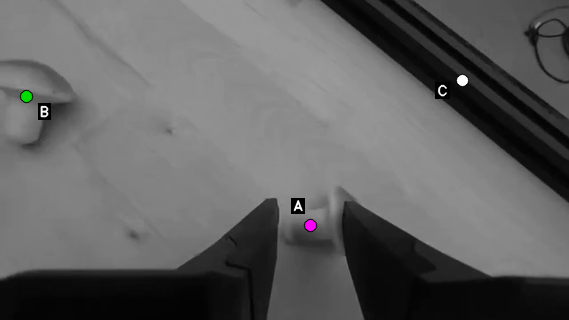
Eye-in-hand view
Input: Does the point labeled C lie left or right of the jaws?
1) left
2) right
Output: 2) right
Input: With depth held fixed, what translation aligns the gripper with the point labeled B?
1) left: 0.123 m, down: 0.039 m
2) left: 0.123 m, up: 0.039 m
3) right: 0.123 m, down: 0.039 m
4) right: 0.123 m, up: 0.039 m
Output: 2) left: 0.123 m, up: 0.039 m
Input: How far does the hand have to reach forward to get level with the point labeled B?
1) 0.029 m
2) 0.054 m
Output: 1) 0.029 m
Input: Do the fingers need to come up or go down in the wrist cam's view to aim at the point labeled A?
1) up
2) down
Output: 2) down
